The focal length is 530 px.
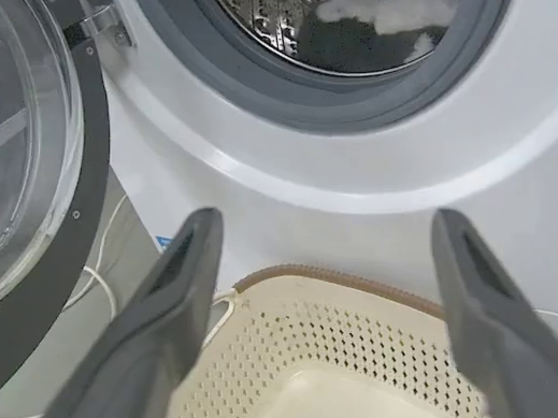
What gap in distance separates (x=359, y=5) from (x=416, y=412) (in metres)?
0.451

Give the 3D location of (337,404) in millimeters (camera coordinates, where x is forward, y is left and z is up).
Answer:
(609, -66, -225)

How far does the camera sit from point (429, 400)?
561 mm

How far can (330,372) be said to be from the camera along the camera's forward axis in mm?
637

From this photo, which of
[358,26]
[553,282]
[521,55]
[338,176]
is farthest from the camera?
[358,26]

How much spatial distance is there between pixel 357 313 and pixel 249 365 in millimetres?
143

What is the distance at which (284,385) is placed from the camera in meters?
0.642

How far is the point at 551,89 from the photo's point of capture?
1.144ft

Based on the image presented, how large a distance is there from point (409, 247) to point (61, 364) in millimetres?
558

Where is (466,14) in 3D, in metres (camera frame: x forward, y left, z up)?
(0.345, -0.126, 0.132)

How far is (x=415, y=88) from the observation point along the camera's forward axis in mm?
401

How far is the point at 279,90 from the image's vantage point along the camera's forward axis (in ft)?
1.638

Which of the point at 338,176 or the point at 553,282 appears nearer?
the point at 553,282

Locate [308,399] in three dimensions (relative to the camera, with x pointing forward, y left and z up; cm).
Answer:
(62.4, -3.4, -22.3)

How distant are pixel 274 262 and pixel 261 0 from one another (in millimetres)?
298

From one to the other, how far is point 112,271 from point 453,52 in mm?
739

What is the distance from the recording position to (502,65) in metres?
0.358

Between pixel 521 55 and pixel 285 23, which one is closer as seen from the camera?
pixel 521 55

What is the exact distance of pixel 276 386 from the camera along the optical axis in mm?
639

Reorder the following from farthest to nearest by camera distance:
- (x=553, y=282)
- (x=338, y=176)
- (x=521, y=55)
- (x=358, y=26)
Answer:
(x=358, y=26) → (x=338, y=176) → (x=553, y=282) → (x=521, y=55)

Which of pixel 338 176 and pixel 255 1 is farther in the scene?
pixel 255 1

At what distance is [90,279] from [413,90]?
69.6cm

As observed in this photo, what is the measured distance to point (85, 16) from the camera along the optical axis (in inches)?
19.07
